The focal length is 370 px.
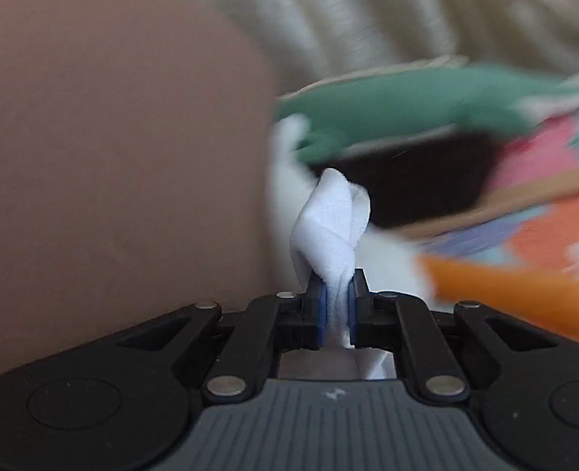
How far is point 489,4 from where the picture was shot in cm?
49.5

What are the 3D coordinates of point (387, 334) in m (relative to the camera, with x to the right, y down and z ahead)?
(0.026, 0.028, 0.098)

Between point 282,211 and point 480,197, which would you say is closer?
point 282,211

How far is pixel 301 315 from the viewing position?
10.4 cm

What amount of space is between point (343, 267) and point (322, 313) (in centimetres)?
3.0

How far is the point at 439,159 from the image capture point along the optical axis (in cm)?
28.7

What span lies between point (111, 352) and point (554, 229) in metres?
0.324

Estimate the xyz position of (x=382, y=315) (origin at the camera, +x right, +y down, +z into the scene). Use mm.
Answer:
(26, 23, 102)

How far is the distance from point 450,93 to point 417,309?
11.04 inches

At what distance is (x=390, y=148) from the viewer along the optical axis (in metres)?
0.296

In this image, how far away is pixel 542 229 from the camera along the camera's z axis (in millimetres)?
266

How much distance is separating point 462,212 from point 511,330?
25.6 centimetres

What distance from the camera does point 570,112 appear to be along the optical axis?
314mm

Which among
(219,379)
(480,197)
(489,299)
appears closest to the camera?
(219,379)

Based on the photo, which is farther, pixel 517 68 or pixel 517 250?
pixel 517 68

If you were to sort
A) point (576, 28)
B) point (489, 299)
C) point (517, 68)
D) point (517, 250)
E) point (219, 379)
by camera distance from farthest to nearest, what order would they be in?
point (517, 68) > point (576, 28) > point (517, 250) > point (489, 299) > point (219, 379)

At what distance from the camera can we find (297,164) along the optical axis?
0.979 feet

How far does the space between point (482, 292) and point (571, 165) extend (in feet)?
0.601

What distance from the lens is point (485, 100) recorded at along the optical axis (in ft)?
0.959

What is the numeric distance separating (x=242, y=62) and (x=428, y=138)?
0.547 ft

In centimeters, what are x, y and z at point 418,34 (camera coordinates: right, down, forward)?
(22.5, -35.7, 56.9)

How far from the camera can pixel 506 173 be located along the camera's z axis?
319 millimetres

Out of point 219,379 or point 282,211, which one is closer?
point 219,379
